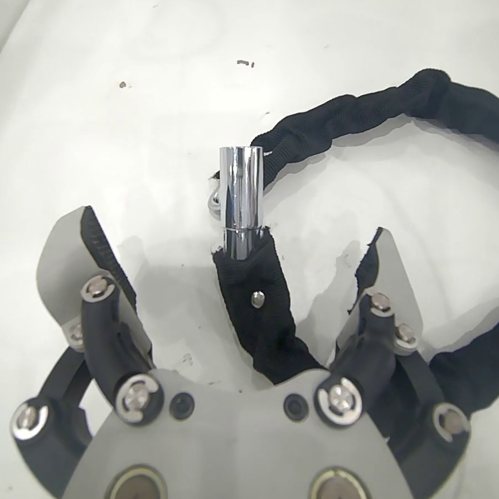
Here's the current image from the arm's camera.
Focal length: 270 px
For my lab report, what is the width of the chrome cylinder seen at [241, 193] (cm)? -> 1.8 centimeters
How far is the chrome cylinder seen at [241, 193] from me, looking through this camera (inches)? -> 4.5 inches
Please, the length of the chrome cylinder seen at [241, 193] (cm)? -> 4.8 centimeters
